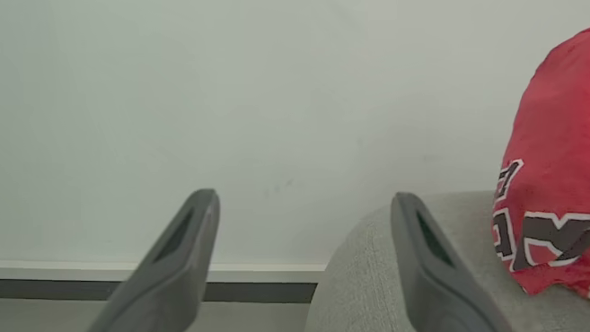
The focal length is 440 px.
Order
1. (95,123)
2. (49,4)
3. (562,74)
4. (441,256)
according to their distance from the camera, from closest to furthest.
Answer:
(441,256) < (562,74) < (49,4) < (95,123)

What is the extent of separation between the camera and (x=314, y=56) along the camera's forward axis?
51.5 cm

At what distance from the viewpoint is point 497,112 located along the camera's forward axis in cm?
54.9

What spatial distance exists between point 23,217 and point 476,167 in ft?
2.050

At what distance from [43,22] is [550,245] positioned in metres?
0.534

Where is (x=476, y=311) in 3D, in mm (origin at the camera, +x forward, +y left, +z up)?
(75, -32, -25)

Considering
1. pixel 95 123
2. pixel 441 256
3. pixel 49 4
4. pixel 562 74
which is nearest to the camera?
pixel 441 256

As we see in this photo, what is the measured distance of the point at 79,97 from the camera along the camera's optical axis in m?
0.535

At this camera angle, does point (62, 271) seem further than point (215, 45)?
Yes

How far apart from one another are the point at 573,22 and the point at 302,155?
0.359 meters

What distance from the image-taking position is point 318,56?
1.689 ft

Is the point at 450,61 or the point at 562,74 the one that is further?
the point at 450,61

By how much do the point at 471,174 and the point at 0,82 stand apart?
0.603 m

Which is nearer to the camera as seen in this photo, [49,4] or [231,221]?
[49,4]

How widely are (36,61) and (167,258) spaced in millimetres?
526

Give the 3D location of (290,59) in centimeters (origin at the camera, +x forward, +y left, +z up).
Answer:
(51.7, 0.6, 12.5)

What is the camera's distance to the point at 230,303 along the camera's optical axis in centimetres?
68.6

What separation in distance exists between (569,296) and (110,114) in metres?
0.510

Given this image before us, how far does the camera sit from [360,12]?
492mm

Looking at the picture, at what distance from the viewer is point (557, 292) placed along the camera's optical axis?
221mm

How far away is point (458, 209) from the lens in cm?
31.3

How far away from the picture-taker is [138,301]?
0.077 meters

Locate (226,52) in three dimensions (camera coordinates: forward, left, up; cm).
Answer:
(51.2, 7.9, 13.1)
